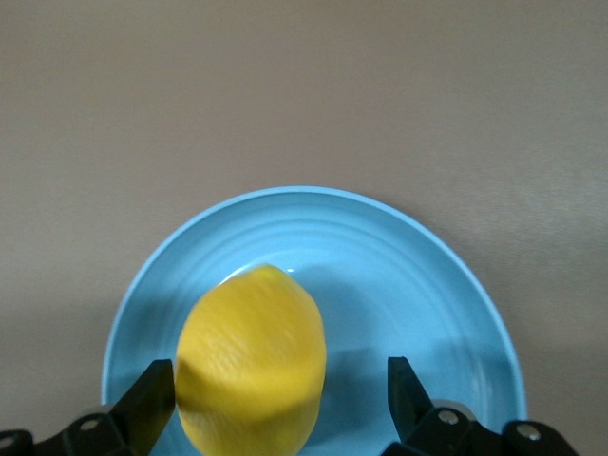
Q1. Is the arm lined up on the blue plate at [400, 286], give or take 0.03 meters? Return a boolean.
A1. false

Q2. Give the along-axis distance from the fingertip plane to the blue plate. Use m.
A2. 0.013 meters

Q3. I'm trying to aim at the lemon — tell me the sideways and up/down shift. Use m.
A3. 0.009 meters left, 0.017 meters up

